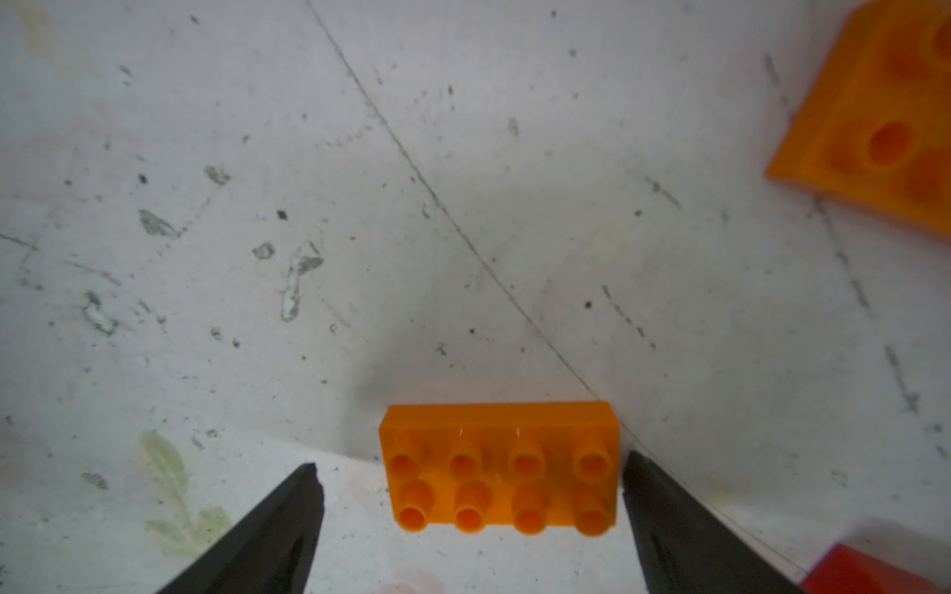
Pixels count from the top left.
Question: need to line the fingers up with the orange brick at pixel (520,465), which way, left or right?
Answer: Right, as far as I can tell.

